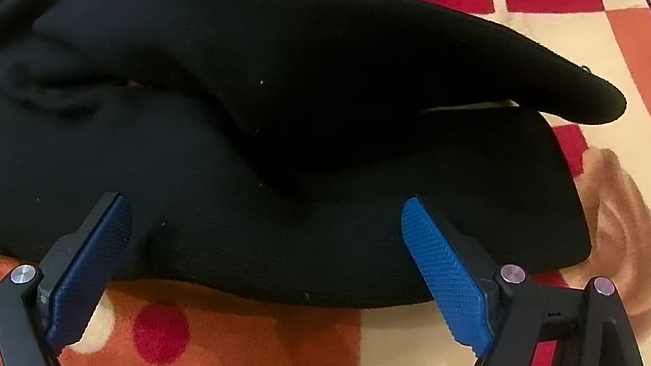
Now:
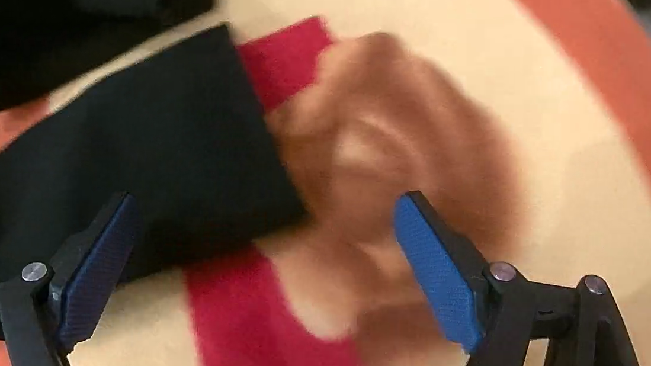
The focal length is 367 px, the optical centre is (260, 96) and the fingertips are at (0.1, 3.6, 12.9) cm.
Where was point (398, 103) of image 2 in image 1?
[620, 199]
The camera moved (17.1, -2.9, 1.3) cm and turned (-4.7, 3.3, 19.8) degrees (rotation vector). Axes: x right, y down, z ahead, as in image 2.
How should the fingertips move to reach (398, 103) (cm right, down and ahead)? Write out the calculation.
Match in image 1: (620, 199)
Lens distortion: too large to triangulate
Depth ≈ 14.1 cm
Right of the camera ≈ 5.6 cm
Down from the camera ≈ 0.3 cm
From the fingertips = (right, down, depth) − fingertips = (5.6, 0.3, 14.1) − (0.1, 3.6, 12.9) = (5.5, -3.3, 1.2) cm
Would closing now pinch that exact spot? no
